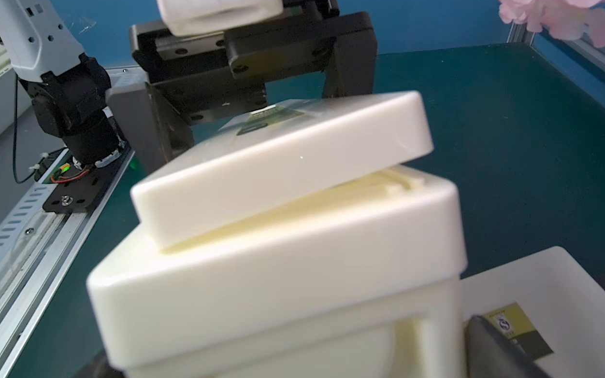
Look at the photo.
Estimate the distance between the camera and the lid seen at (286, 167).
Close to 6.6 cm.
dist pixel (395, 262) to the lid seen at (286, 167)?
Close to 2.9 cm.
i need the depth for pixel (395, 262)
The depth is 6.9 cm.
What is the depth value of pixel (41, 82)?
Its depth is about 38.5 cm.
